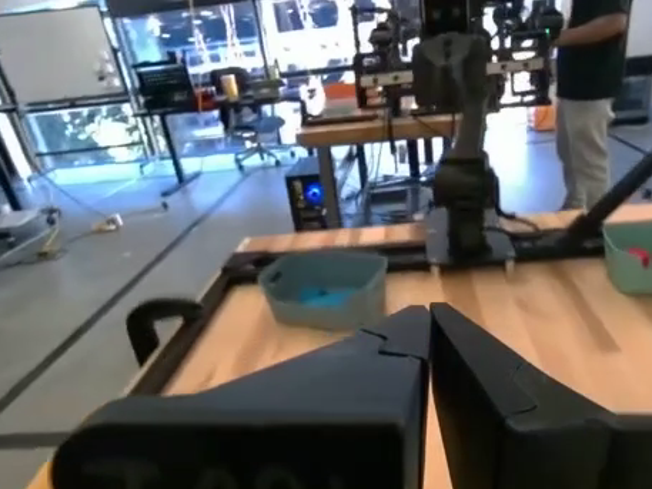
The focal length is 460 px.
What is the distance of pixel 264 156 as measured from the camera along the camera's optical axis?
4769mm

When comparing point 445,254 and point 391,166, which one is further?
point 391,166

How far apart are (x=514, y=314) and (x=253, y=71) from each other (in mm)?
4224

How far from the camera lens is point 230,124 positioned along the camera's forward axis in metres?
4.517

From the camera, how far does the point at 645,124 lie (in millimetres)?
4219

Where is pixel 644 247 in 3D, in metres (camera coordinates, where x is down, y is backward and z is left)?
(0.004, -0.566, -0.423)

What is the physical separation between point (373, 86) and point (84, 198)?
462.1 centimetres

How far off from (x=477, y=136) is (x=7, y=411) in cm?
211.2

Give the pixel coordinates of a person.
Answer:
(592, 69)

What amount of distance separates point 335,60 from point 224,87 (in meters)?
1.027

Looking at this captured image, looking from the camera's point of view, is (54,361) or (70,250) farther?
(70,250)

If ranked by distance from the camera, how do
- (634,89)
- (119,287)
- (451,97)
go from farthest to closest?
(634,89)
(119,287)
(451,97)

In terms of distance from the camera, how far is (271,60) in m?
4.297

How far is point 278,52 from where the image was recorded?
4.297m

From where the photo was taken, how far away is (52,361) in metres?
2.221

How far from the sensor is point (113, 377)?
2.025 meters

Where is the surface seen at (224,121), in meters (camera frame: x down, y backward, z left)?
(-1.151, -4.468, 0.929)

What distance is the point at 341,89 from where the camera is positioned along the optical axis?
224.5 cm
